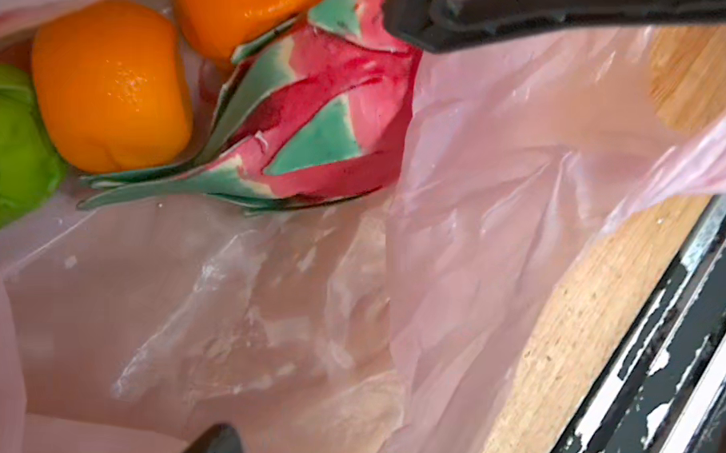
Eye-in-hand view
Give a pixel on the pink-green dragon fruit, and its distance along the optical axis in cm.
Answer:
(326, 116), 22.6 cm
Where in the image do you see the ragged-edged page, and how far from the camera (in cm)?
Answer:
I can't spot any ragged-edged page.
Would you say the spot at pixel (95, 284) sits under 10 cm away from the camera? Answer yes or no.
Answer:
No.
